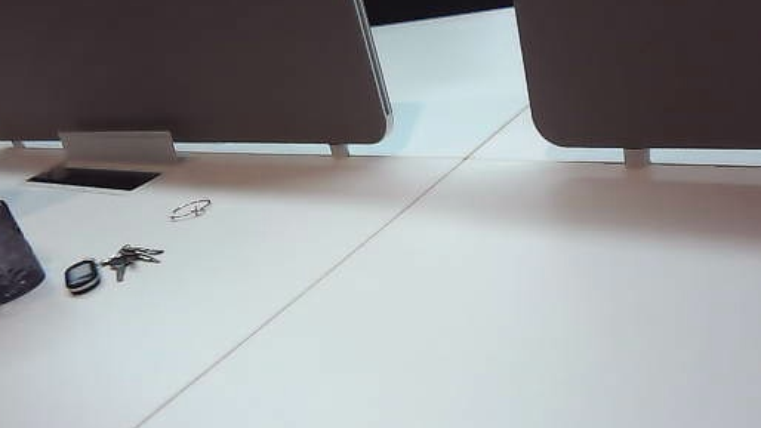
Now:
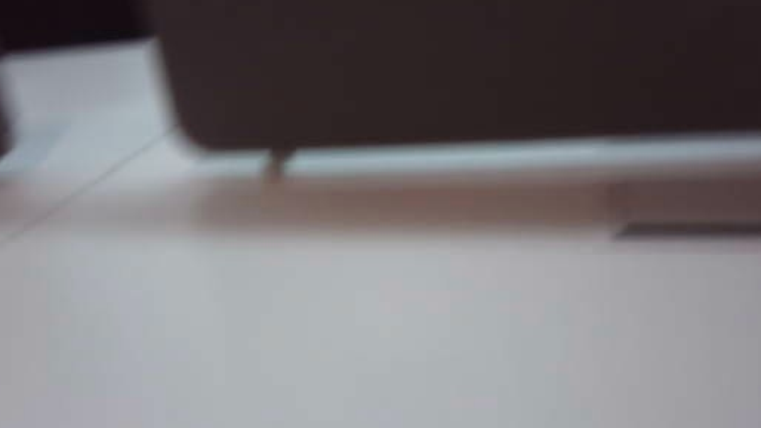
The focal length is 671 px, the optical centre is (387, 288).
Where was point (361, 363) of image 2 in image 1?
[757, 400]
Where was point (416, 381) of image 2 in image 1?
out of view
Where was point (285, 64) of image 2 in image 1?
[669, 55]
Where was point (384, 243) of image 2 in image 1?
out of view
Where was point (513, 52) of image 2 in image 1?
out of view
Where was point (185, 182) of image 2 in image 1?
[544, 168]
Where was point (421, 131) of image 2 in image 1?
out of view
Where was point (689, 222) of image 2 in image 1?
out of view
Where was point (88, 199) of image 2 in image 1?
[454, 180]
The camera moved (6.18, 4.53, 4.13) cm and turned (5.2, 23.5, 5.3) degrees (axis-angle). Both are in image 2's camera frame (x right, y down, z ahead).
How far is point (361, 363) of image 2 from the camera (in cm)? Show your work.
Same point in image 1: (757, 400)
Lens distortion: small
Without the rotation = (757, 400) rotated by (-5.2, -23.5, -5.3) degrees = (463, 427)
Shift in x = 463 - 361 = 102 px
Pixels from centre = 463 - 387 = 76 px
Depth = (focal length · move right - pixels from centre · move ahead) / shift = (671 · 6.18 - 76 · 4.13) / 102 = (4146.78 - 313.88) / 102 = 3832.9 / 102 = 37.6 cm
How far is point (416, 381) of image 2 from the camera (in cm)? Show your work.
Same point in image 1: out of view, so can't triangulate
Depth by eye ≈ 36.4 cm
